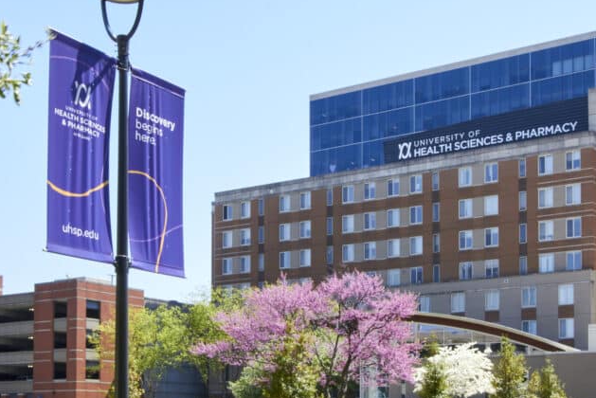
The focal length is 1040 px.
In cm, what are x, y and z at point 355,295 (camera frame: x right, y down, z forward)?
(271, 452, 4872)

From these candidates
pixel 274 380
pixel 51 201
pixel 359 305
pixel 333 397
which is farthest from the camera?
pixel 333 397

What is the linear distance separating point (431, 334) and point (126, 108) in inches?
2174

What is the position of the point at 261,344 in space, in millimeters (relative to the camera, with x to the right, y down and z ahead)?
(-1631, 6414, 45683)

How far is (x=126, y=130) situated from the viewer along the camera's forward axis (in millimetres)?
10667

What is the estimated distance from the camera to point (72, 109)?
10363 mm

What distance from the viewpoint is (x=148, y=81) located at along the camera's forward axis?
37.2 feet

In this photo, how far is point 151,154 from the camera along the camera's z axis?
1122 cm

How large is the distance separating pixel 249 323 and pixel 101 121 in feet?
118

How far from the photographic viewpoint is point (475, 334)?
6648 centimetres

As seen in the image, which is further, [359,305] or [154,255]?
[359,305]

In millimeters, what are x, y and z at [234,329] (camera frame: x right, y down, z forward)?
(-2801, 5746, 45714)

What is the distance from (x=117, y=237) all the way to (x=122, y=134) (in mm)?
1047

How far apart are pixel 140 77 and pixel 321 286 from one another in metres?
39.1

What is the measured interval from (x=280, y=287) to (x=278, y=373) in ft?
67.1

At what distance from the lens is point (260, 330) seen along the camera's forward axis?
46.0 m

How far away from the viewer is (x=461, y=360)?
61.2 m

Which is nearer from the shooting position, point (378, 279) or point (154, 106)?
point (154, 106)

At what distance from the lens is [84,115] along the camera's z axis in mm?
10518

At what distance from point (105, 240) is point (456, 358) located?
52.5m

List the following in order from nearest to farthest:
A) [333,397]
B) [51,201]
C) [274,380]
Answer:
[51,201]
[274,380]
[333,397]

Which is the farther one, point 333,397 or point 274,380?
point 333,397

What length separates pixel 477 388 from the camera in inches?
2368
